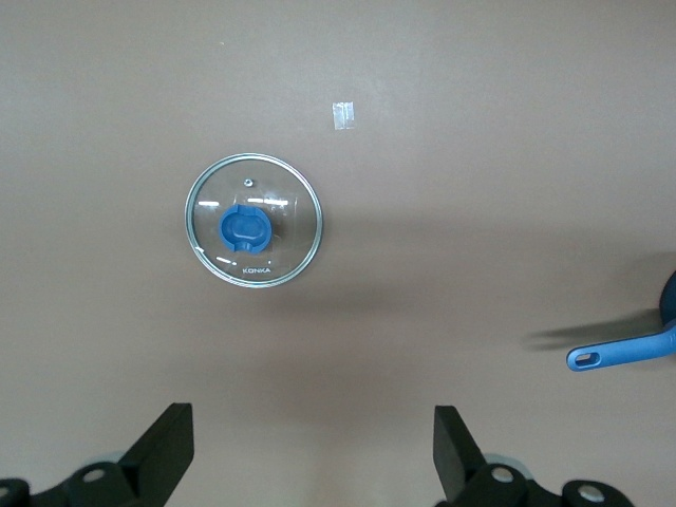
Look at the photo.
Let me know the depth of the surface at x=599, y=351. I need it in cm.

46.4 centimeters

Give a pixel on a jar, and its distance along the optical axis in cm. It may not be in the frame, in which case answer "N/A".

N/A

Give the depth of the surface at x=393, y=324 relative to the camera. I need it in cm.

55.6 centimeters

